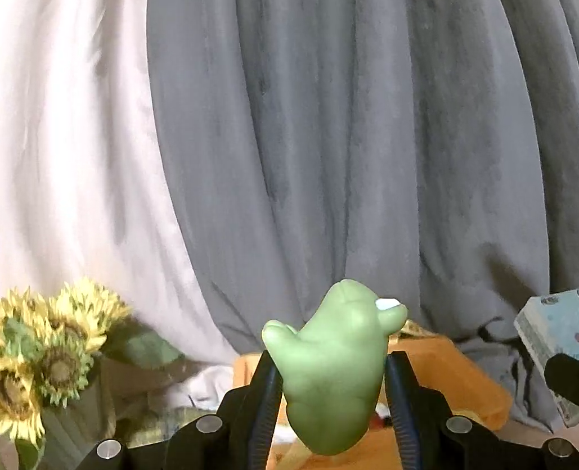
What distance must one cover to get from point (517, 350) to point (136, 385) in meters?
0.652

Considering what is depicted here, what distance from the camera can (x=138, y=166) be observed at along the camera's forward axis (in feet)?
1.538

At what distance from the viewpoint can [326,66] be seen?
42.2 centimetres

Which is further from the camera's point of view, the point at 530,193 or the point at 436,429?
the point at 530,193

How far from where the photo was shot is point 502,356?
46.5 cm

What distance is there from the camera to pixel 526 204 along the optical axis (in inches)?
14.85

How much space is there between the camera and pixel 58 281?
0.419 metres

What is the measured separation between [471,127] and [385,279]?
0.239 meters

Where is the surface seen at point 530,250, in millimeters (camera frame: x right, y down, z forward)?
(324, 13, 386)

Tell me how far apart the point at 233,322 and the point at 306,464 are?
290 millimetres

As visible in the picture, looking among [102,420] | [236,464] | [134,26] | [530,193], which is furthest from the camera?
[134,26]

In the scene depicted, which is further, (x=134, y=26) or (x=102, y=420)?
(x=134, y=26)

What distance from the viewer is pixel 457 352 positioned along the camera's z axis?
0.395 metres

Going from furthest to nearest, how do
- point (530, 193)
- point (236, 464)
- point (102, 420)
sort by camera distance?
1. point (530, 193)
2. point (102, 420)
3. point (236, 464)

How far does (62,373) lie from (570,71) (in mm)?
670

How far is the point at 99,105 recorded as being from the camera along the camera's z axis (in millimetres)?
401

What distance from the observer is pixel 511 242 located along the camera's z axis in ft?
1.295

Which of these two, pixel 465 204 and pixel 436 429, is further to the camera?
pixel 465 204

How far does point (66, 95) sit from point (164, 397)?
49.7 cm

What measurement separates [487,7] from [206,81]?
384mm

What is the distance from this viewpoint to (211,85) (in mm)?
390

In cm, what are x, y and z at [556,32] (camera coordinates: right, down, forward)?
(33.7, -29.0, 29.9)

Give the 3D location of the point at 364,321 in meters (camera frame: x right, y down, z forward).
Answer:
(0.025, 0.029, 0.110)
